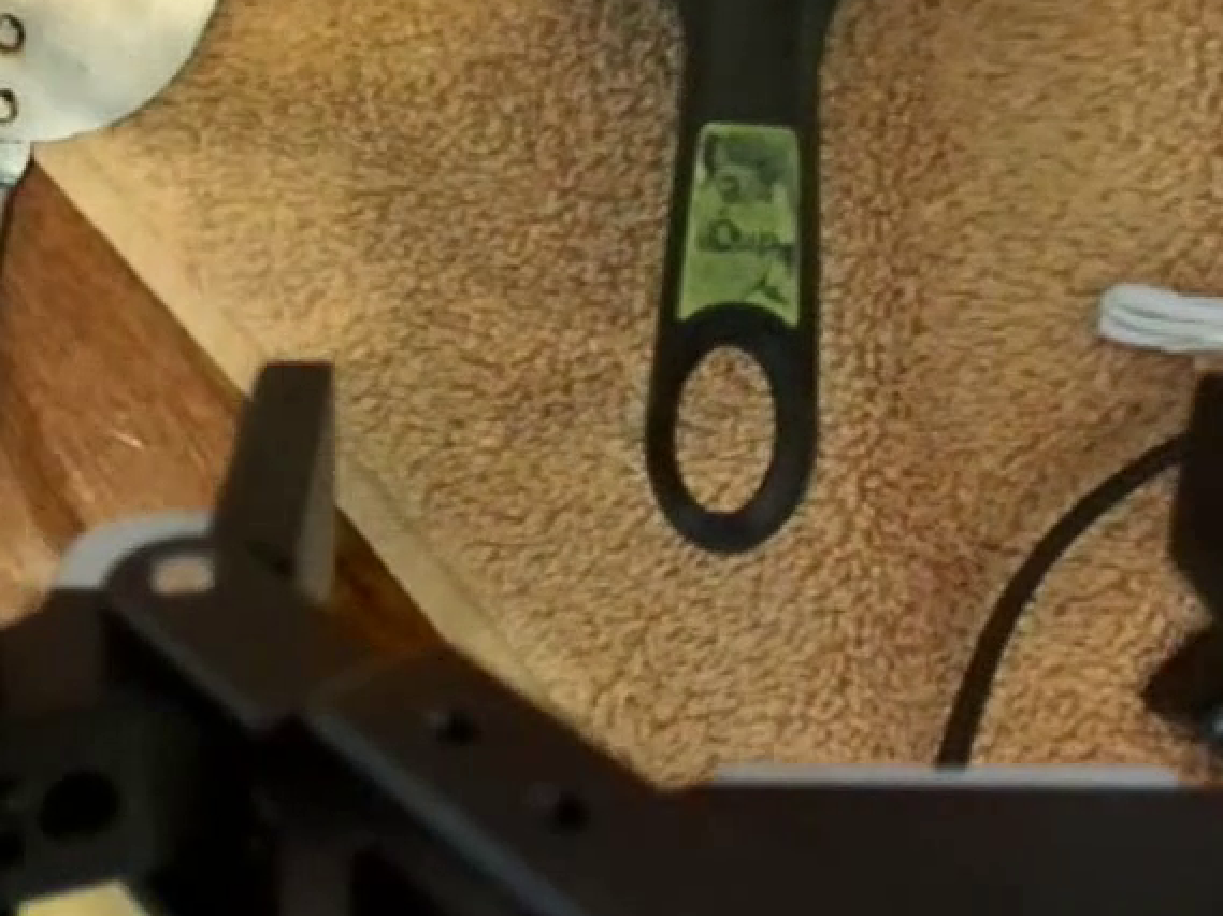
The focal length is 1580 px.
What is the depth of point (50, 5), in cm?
23.5
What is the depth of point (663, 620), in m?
0.237
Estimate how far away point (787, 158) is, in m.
0.213
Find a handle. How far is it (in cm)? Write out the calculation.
Location: (740, 293)
Endpoints: (667, 260), (817, 271)
Apparent span = √((817 - 667)² + (271 - 260)²) = 150 px
Physical span ≈ 2.1 cm
Depth = focal length × physical span / apparent span = 1580 × 2.1 / 150 = 22.1 cm
